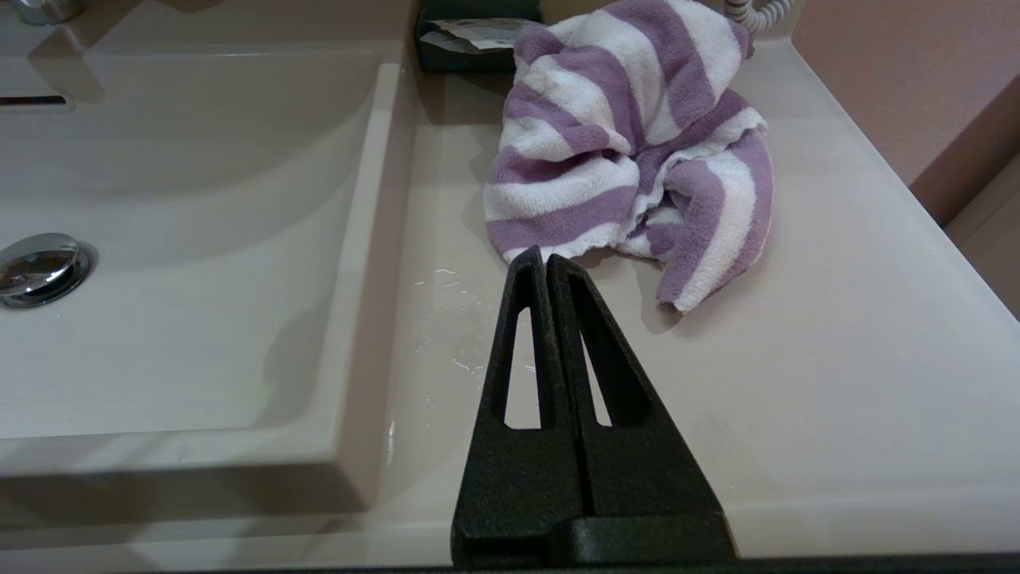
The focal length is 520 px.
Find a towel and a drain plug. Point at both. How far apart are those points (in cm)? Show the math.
Towel: pixel (632, 166), depth ~ 31.4 cm
Drain plug: pixel (48, 261), depth ~ 39.1 cm
Gap across the image ~ 43.3 cm
Depth gap = 39.1 - 31.4 = 7.7 cm
Straight-line distance = sqrt(gap across the image**2 + depth gap**2) = sqrt(43.3**2 + 7.7**2) = 44.0 cm
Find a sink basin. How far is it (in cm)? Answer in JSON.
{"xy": [182, 369], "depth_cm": 32.4}
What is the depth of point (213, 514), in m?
0.230
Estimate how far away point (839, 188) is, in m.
0.351
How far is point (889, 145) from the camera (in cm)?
59.3
